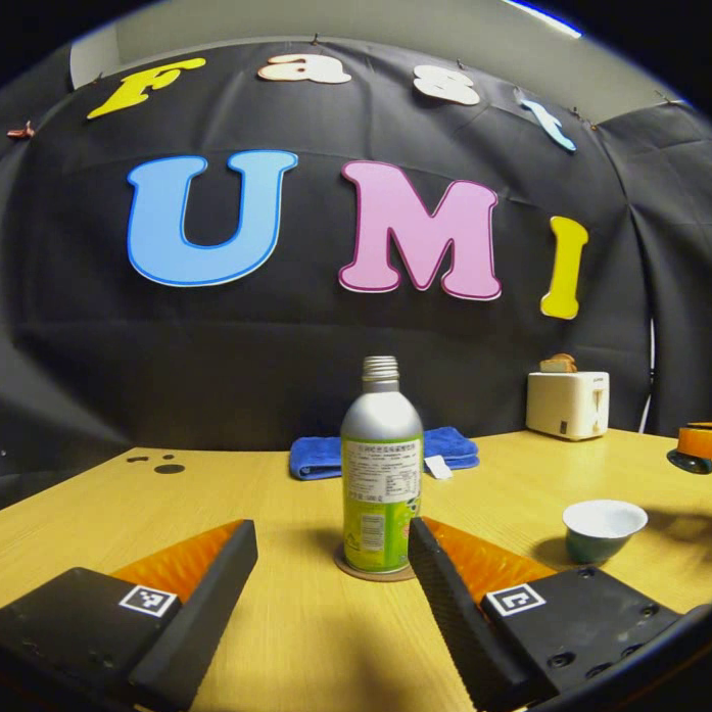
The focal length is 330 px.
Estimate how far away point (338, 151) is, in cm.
56.6
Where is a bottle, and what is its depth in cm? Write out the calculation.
Pixel: (380, 425)
Edge pixels: (342, 466), (422, 464)
Apparent span = sqrt((422 - 342)^2 + (466 - 464)^2) = 80 px
Physical span ≈ 6.0 cm
Distance = focal length * physical span / apparent span = 330 * 6.0 / 80 = 24.8 cm
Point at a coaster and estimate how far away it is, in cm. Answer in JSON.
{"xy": [398, 575], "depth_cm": 22.1}
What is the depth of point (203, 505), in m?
0.38
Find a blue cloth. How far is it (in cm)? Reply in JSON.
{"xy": [317, 451], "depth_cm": 57.6}
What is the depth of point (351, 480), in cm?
23.7
